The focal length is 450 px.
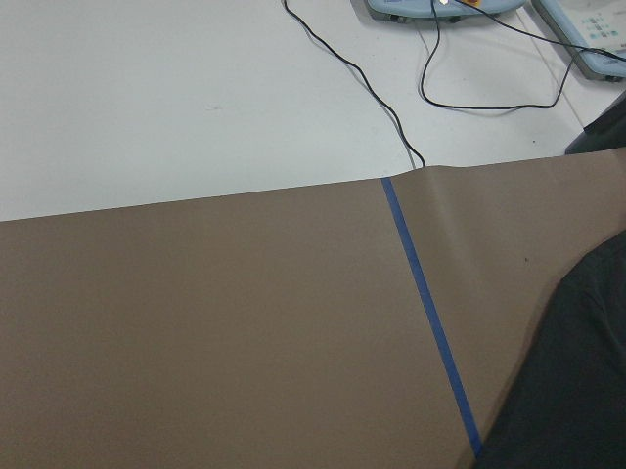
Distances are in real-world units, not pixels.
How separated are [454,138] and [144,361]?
0.514 metres

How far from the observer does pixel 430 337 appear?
0.412m

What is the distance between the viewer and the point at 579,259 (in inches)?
18.74

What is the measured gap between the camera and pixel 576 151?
64.7 centimetres

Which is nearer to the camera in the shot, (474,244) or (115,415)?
(115,415)

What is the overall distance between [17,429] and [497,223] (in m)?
0.464

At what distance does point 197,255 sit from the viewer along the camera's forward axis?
41.2 cm

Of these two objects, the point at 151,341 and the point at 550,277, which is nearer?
the point at 151,341

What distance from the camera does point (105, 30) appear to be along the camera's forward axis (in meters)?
0.641

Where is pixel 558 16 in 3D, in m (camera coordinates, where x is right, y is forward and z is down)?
(0.426, 0.788, -0.386)

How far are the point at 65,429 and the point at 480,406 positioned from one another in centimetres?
33.3

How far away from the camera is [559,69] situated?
765mm

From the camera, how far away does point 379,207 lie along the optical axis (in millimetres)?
464

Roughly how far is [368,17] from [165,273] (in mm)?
568

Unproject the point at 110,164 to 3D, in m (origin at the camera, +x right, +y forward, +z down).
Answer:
(-0.246, 0.551, -0.088)

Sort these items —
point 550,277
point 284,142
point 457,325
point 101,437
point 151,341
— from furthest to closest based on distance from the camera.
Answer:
point 284,142 > point 550,277 > point 457,325 > point 151,341 > point 101,437

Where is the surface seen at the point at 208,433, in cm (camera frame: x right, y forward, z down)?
(-8.1, 35.1, 15.2)

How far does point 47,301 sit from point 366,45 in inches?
22.82

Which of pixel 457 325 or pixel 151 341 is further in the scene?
pixel 457 325

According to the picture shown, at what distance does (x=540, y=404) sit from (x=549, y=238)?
17.5 centimetres

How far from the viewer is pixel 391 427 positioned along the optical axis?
37.3 centimetres

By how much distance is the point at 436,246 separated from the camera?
0.454 metres

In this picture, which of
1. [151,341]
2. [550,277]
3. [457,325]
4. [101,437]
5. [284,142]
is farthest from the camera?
[284,142]
